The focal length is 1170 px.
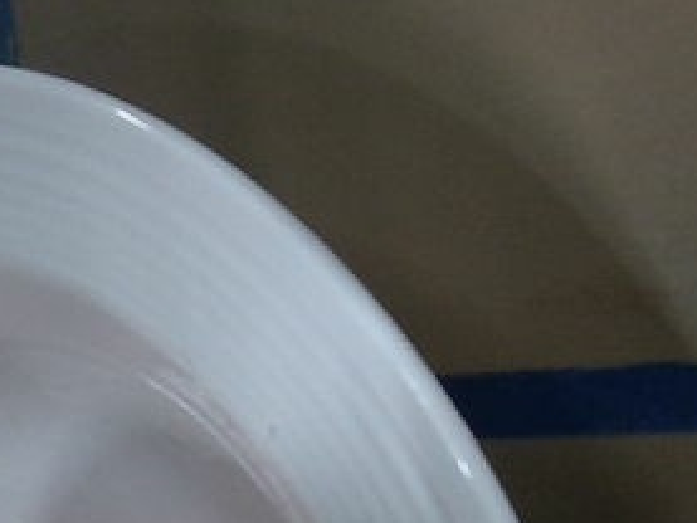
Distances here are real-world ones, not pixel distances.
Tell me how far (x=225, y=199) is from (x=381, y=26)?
0.137ft

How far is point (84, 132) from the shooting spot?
165 mm

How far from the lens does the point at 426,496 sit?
14.2cm

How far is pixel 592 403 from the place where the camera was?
0.16 m

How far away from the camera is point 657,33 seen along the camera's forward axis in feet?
0.51

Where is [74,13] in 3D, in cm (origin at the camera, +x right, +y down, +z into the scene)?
(-4.9, -4.4, 20.8)

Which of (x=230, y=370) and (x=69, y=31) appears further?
(x=69, y=31)

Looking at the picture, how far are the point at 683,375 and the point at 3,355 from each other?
11.4 centimetres

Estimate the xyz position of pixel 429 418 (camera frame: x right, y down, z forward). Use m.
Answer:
(0.010, 0.019, 0.139)

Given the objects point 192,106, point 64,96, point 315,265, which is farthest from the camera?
point 192,106

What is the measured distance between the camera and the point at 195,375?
6.61 inches

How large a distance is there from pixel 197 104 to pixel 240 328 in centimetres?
5.3

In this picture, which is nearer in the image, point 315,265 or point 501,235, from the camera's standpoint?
point 315,265

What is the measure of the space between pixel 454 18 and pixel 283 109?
32 millimetres

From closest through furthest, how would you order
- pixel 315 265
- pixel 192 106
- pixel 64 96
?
1. pixel 315 265
2. pixel 64 96
3. pixel 192 106

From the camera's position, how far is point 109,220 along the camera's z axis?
0.17 meters

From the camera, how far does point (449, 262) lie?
0.566 feet

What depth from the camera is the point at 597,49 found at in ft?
0.52

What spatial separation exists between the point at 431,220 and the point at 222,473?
5.2 centimetres

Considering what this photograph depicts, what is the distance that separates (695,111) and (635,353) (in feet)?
0.11

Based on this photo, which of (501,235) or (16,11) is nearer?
(501,235)

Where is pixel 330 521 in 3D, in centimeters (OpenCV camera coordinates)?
(-0.2, 3.5, 15.4)

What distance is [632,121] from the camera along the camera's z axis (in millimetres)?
158
